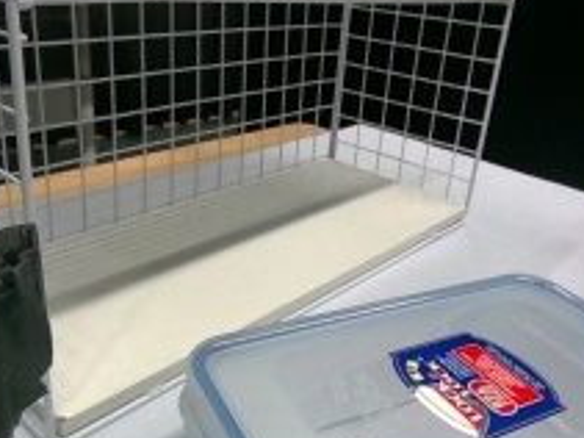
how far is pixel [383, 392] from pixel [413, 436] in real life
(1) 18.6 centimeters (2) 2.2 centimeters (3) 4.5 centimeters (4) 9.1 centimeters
(2)
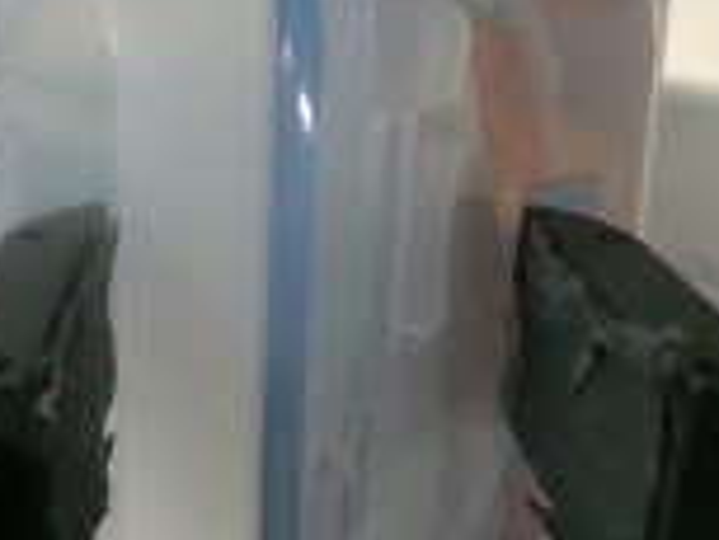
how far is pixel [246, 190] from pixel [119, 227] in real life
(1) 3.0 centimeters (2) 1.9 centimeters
(2)
